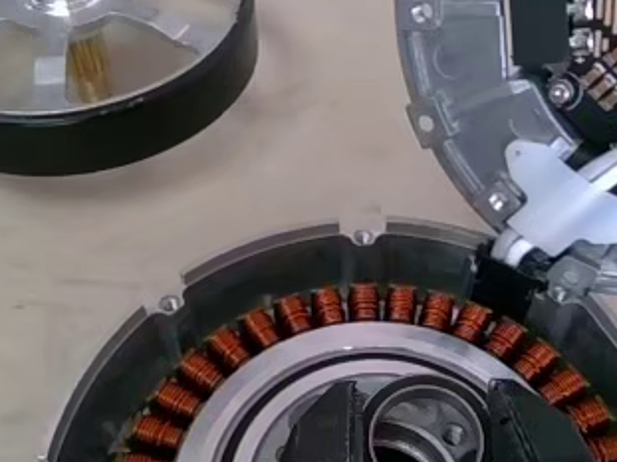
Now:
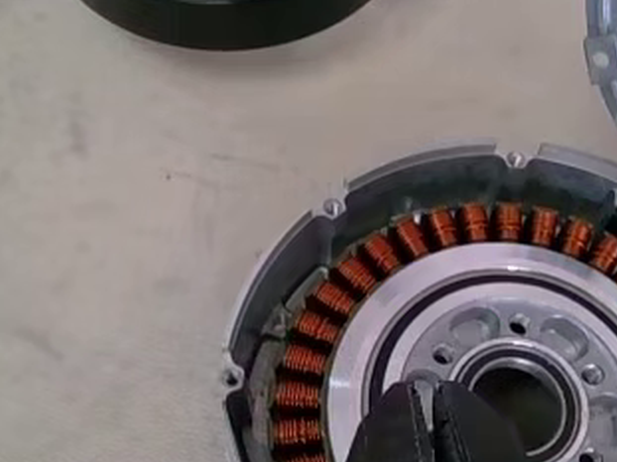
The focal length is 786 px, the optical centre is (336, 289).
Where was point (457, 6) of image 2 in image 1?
[315, 119]
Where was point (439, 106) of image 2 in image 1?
[302, 210]
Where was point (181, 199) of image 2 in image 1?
[33, 327]
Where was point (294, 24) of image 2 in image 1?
[141, 141]
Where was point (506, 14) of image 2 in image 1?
[365, 121]
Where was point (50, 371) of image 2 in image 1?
out of view
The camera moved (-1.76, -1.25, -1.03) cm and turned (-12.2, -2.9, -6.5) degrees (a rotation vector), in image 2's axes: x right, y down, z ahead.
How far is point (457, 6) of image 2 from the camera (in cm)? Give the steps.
In image 1: (315, 119)
Lens distortion: small
With the camera's turn undone = (315, 119) rotated by (12.2, 2.9, 6.5) degrees = (386, -67)
Disparity in y = -67 - 6 = -73 px
Pixels from centre = -67 - 289 = -356 px
Depth = (focal length × move down - pixels from centre × move ahead) / disparity = (786 × (-1.25) - (-356) × (-1.03)) / (-73) = (-982.5 - 366.68) / (-73) = -1349.18 / (-73) = 18.5 cm
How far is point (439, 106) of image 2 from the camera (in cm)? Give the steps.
In image 1: (302, 210)
Lens distortion: small
With the camera's turn undone = (302, 210) rotated by (12.2, 2.9, 6.5) degrees = (361, 34)
Disparity in x = 361 - 439 = -78 px
Pixels from centre = 361 - 336 = 25 px
Depth = (focal length × move right - pixels from centre × move ahead) / disparity = (786 × (-1.76) - 25 × (-1.03)) / (-78) = (-1383.36 - (-25.75)) / (-78) = -1357.61 / (-78) = 17.4 cm
